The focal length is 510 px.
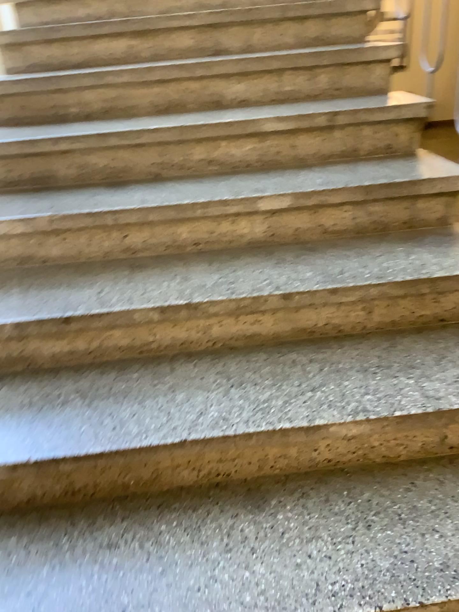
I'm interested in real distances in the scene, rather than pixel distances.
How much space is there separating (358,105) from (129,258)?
0.92 metres

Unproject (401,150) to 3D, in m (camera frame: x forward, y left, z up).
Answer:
(1.73, -0.59, 0.51)

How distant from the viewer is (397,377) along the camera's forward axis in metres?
1.19

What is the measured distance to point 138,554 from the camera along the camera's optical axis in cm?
101

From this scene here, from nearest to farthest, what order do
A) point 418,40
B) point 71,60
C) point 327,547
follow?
1. point 327,547
2. point 418,40
3. point 71,60

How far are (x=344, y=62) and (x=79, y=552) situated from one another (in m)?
1.78

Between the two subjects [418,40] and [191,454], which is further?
[418,40]

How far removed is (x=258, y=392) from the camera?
1182 mm

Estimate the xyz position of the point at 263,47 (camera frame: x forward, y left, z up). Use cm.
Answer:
(209, -14, 104)

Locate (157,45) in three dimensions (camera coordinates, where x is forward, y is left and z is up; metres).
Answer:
(2.12, 0.29, 1.06)

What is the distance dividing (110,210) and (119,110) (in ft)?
2.07

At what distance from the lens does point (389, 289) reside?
1.32m

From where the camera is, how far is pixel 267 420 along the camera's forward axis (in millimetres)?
1096

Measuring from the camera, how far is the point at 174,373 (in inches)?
50.2

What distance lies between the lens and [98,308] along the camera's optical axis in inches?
50.3

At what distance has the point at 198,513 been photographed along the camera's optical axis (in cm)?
109

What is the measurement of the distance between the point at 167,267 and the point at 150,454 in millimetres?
550

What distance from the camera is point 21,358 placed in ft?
4.42

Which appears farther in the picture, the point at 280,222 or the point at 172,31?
the point at 172,31

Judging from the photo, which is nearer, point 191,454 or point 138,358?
point 191,454

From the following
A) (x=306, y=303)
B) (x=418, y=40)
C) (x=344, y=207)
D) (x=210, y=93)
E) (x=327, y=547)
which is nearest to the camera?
(x=327, y=547)

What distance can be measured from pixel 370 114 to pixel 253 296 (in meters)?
0.83

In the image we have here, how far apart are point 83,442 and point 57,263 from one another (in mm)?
659
